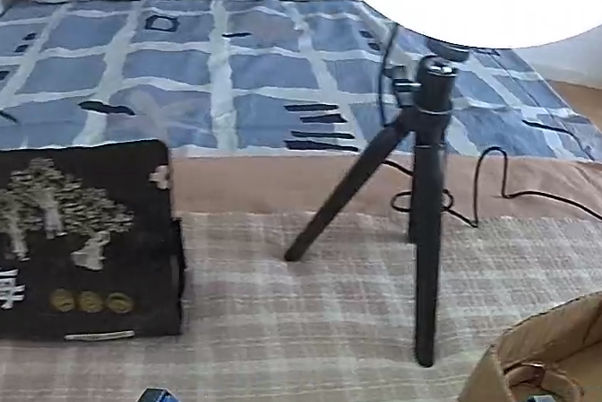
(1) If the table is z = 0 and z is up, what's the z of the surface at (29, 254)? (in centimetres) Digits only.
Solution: 7.3
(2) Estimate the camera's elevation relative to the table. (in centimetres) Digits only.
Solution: 29.5
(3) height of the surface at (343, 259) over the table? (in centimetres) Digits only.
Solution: 0.0
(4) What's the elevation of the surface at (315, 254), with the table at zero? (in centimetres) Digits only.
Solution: 0.0
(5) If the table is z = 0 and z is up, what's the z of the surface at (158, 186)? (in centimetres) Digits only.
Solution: 11.8
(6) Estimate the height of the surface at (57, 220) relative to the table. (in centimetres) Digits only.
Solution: 9.8
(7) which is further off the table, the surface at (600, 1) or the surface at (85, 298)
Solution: surface at (600, 1)
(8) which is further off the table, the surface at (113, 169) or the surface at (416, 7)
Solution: surface at (416, 7)
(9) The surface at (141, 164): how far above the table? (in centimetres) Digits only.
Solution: 13.3
